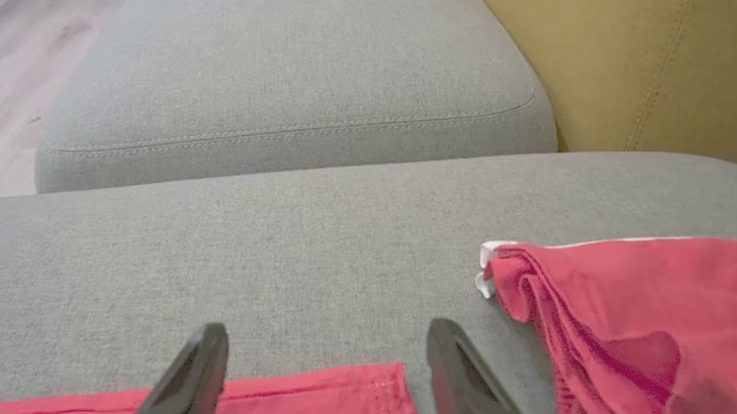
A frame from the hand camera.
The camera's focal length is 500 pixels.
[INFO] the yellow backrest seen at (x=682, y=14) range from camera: 18 inches
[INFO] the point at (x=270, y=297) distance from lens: 10 inches
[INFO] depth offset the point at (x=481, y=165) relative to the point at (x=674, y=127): -4 inches
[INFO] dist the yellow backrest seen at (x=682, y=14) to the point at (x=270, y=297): 16 inches
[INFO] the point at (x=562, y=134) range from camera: 23 inches
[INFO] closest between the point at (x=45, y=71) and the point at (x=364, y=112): the point at (x=364, y=112)
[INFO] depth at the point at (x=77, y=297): 10 inches
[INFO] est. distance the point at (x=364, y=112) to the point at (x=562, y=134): 9 inches
